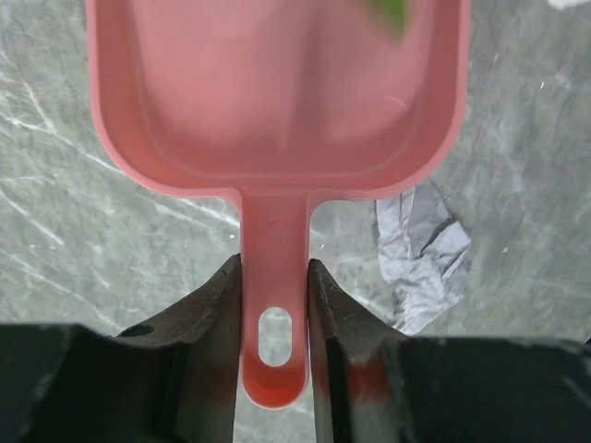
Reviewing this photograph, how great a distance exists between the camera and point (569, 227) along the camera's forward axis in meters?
0.199

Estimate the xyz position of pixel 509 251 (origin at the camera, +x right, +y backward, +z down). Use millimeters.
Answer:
(127, -212, 16)

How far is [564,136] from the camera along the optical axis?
0.176 m

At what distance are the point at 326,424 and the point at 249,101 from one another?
0.133 meters

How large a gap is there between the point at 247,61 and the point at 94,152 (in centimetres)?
11.8

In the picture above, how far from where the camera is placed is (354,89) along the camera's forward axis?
15.8cm

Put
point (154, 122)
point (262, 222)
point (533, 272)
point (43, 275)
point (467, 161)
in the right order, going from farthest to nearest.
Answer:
point (43, 275), point (533, 272), point (467, 161), point (154, 122), point (262, 222)

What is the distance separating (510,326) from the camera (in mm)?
239

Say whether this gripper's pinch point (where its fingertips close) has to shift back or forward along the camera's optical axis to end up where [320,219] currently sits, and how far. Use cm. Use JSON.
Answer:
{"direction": "forward", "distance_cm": 6.8}

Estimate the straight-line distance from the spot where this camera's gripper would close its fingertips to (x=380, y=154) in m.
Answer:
0.067

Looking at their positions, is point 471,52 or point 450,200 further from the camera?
point 450,200

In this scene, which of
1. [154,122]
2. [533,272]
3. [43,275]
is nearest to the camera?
[154,122]

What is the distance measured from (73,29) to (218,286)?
0.164 metres

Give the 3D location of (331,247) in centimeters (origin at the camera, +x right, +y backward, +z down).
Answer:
(2.4, -22.6, 1.5)

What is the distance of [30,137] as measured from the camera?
0.705ft

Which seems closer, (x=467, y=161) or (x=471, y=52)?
(x=471, y=52)

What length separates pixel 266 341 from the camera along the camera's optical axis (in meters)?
0.277

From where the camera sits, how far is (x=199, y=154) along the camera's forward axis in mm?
163

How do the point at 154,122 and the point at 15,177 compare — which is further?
the point at 15,177

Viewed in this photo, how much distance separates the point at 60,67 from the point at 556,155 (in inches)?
10.34

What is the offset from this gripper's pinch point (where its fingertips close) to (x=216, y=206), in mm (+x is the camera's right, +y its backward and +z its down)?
(-42, -73, -28)

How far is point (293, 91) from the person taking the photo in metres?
0.160

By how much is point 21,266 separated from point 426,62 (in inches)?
12.05

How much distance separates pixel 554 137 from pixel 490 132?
1.21 inches

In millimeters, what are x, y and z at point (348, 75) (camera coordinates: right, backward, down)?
(24, -157, -65)

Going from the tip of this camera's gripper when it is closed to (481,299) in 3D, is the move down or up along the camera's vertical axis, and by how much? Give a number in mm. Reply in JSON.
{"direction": "down", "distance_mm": 31}

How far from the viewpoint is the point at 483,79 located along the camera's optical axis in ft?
0.552
